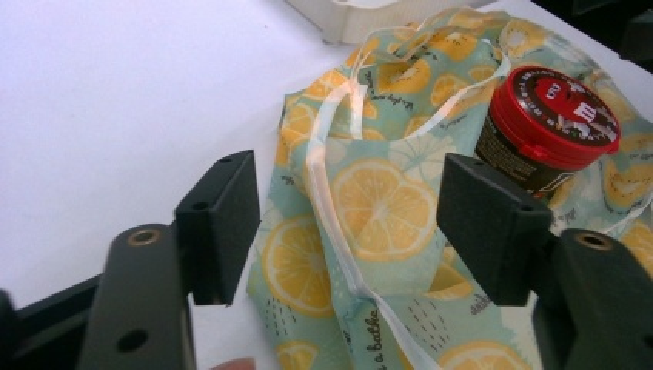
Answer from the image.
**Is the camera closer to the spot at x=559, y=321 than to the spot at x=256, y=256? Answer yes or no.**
Yes.

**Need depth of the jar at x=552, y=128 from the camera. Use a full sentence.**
The camera depth at the jar at x=552, y=128 is 6.5 in.

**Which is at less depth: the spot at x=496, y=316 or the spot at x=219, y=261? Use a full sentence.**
Between the spot at x=496, y=316 and the spot at x=219, y=261, the one more in the foreground is the spot at x=219, y=261.

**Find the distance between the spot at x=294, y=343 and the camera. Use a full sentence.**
From the lens, the spot at x=294, y=343 is about 5.6 in away.

